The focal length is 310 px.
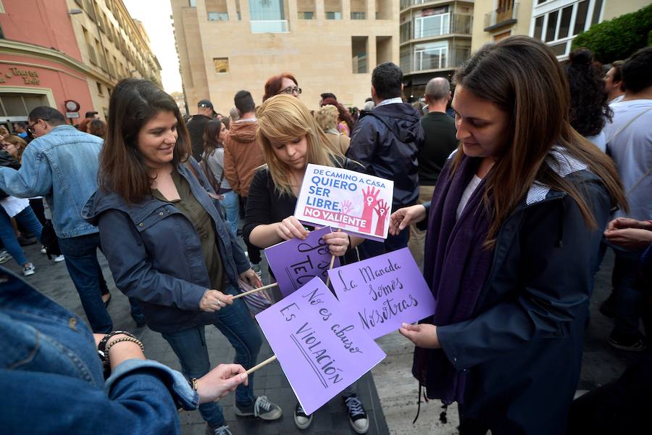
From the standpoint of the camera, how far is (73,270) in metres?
2.84

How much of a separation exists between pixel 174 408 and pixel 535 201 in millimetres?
1161

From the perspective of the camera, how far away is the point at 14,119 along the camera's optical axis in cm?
1108

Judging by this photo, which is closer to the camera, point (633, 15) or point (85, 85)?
point (633, 15)

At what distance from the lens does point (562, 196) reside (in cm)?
93

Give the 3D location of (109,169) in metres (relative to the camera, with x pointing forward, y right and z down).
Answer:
(1.54, -1.08, -0.24)

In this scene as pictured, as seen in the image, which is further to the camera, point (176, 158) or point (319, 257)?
point (176, 158)

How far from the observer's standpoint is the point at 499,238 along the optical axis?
1052 millimetres

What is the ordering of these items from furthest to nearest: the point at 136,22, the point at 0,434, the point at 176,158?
the point at 136,22, the point at 176,158, the point at 0,434

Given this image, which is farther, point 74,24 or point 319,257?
point 74,24

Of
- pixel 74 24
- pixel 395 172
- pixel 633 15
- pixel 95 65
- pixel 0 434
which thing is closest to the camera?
pixel 0 434

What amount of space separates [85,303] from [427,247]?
3130 millimetres

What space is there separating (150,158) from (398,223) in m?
1.38

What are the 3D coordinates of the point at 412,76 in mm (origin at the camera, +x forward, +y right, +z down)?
(32406, 9071, -14765)

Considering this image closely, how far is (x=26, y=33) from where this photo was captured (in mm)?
11547

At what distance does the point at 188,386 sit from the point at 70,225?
260 cm

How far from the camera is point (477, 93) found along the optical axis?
1.02 metres

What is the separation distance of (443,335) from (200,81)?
2619 centimetres

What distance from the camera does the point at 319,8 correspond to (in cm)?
2248

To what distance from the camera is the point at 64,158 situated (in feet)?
8.73

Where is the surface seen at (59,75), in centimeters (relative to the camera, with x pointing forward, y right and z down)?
(1338, -1151, -616)

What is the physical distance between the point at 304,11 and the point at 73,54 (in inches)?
605

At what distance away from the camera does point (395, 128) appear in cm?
300
